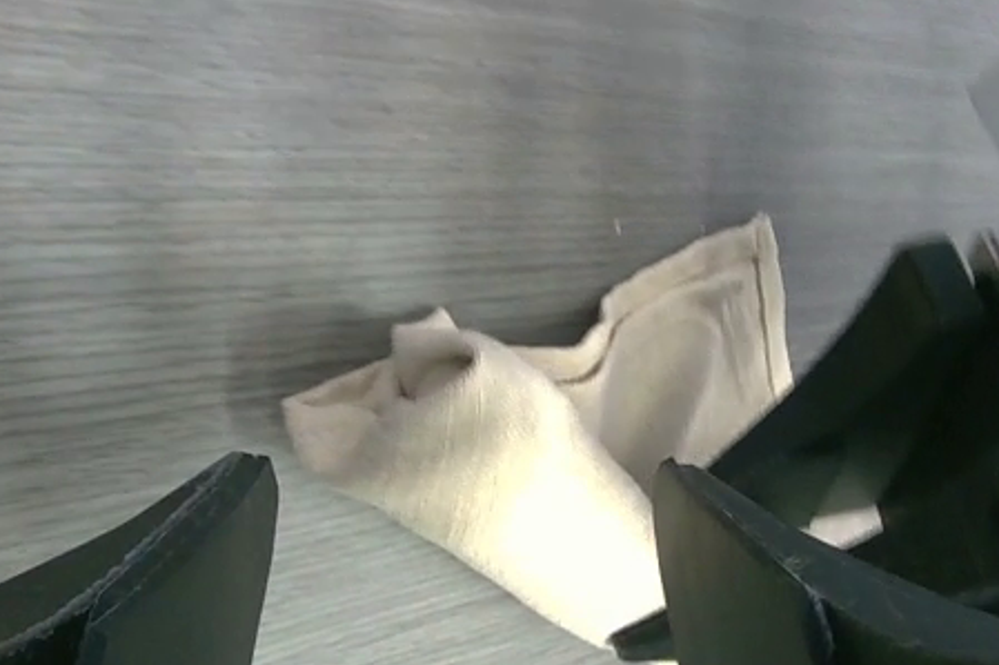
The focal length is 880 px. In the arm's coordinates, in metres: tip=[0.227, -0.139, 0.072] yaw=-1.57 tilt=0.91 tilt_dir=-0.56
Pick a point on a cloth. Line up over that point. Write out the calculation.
Cloth: pixel (517, 457)
Going straight down, the gripper lands at: (324, 425)
Offset right in the image ≈ 0.036 m
Offset up in the image ≈ -0.007 m
Image right, in the arm's axes = (cos(yaw), sin(yaw)) = (cos(-1.57), sin(-1.57)) = (0.001, -1.000)
Image up, in the arm's axes = (-sin(yaw), cos(yaw)) = (1.000, 0.001)
Move = offset right × image right + offset up × image up = 0.036 × (0.001, -1.000) + (-0.007) × (1.000, 0.001) = (-0.007, -0.036) m
Goal = tip + move = (0.227, -0.139) + (-0.007, -0.036) = (0.220, -0.175) m
Length of the move = √((-0.007)² + (-0.036)²) = 0.037 m
Lined up before moving (within 0.02 m)? 0.037 ≥ 0.02, so no
